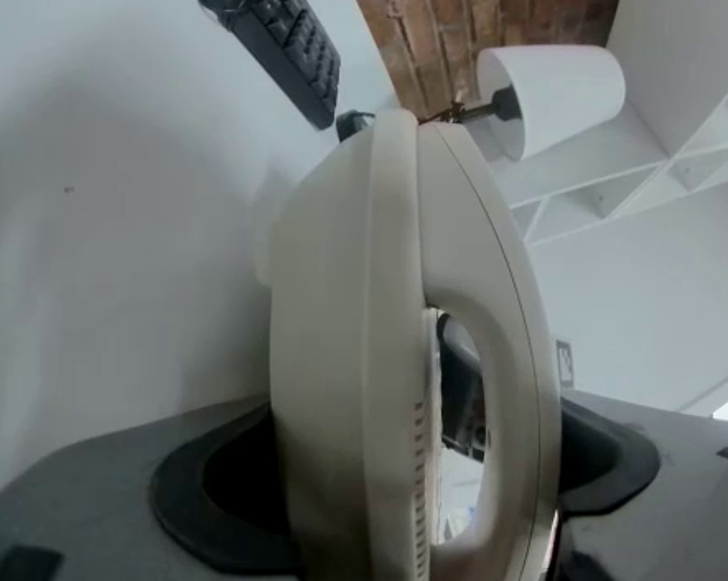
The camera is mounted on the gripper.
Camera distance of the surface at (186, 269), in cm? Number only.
10.1
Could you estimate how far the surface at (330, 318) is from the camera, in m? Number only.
0.075
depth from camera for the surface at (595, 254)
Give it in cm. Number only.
67.5
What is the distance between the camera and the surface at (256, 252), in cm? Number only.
14.1
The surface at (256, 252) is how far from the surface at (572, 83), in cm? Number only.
36.2
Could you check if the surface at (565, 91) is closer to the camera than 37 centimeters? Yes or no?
yes
